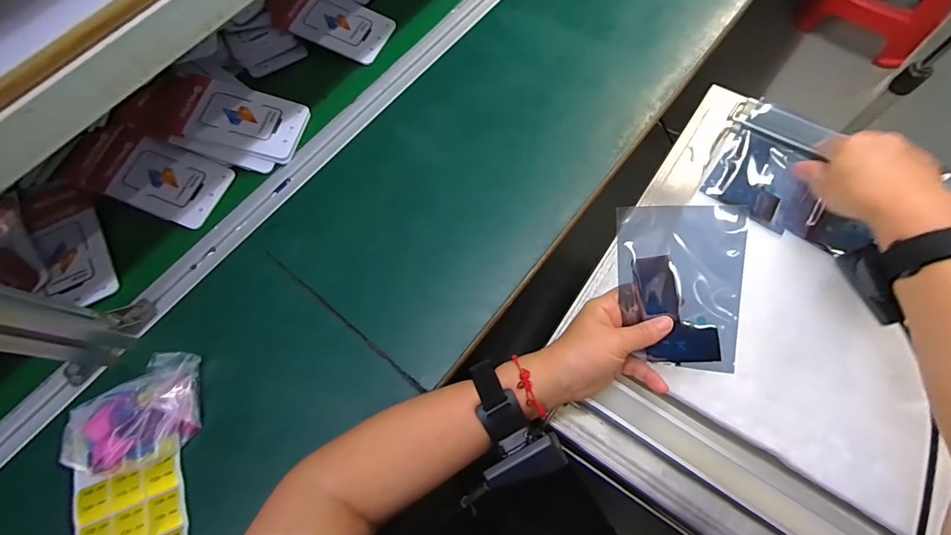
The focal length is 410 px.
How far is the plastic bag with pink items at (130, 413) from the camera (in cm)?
40.1
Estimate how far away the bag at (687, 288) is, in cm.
35.3
